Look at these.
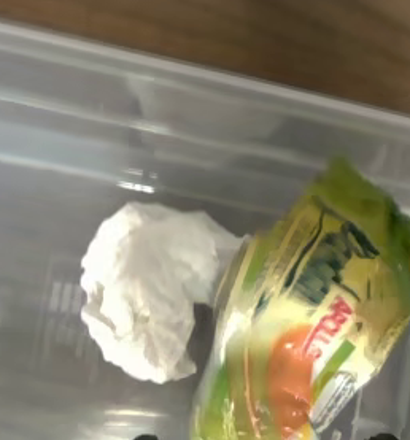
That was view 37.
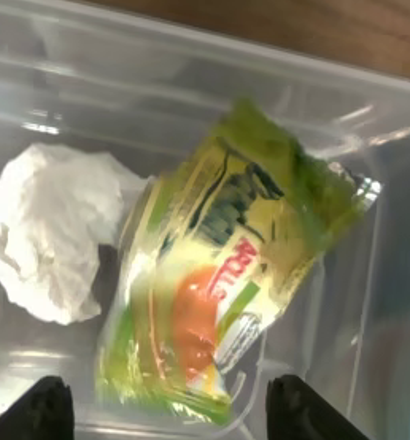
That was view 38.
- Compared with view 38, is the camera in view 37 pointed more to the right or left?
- Left
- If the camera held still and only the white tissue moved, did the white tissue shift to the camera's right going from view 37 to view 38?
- No
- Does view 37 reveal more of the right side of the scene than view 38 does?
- No
